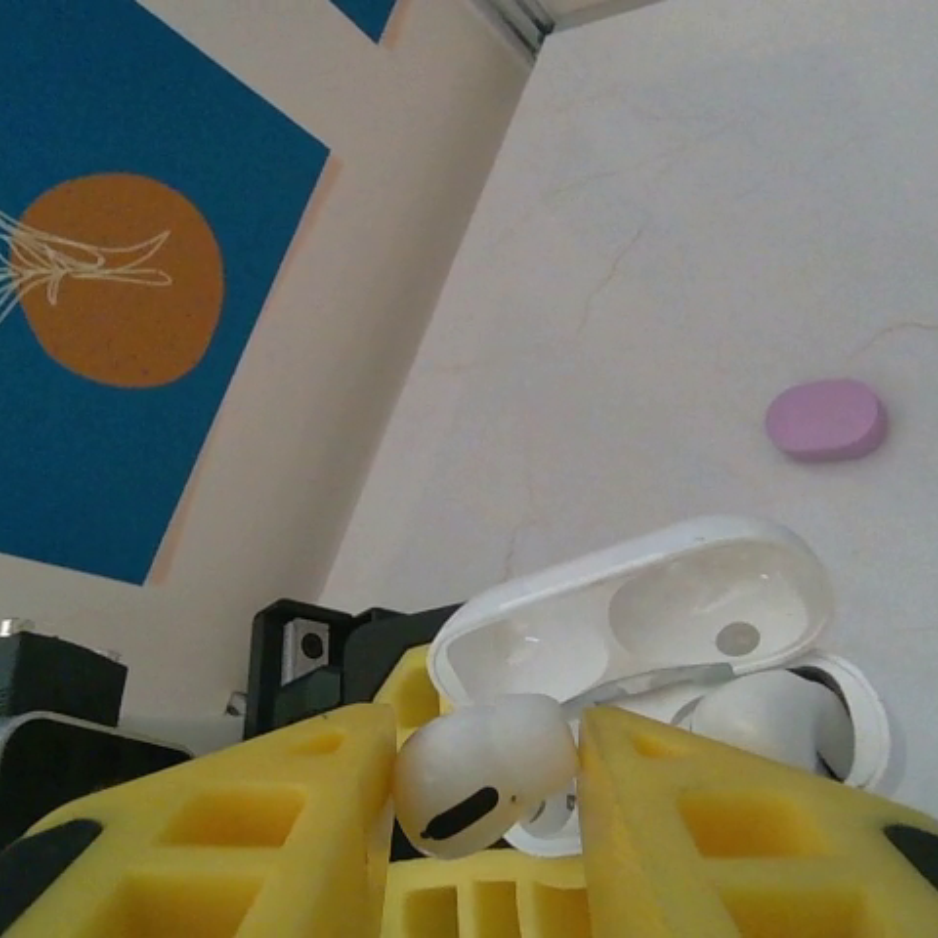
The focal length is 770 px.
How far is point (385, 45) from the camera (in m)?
0.692
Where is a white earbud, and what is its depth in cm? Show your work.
Position in the image: (477, 767)
Endpoints: (398, 814), (569, 729)
Size in the image = sqrt((569 - 398)**2 + (814 - 729)**2) = 191 px
True size ~ 2.2 cm
Distance = focal length * true size / size in the image = 770 * 2.2 / 191 = 8.9 cm
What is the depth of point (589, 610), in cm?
10.6
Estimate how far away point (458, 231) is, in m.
0.776
